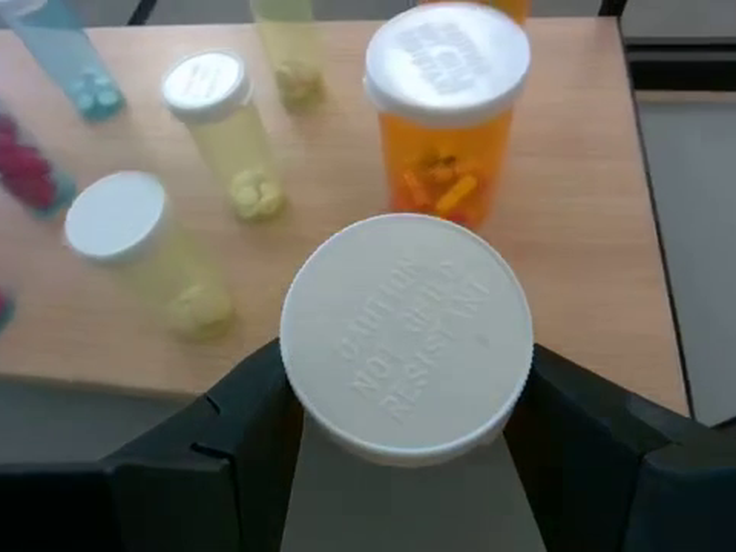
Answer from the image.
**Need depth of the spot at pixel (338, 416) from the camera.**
8cm

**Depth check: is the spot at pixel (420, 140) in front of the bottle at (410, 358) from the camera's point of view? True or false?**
false

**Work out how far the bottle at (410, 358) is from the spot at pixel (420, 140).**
7cm

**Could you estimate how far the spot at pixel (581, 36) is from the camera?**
23cm

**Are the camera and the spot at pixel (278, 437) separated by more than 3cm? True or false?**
true

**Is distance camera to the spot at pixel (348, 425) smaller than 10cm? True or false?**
true

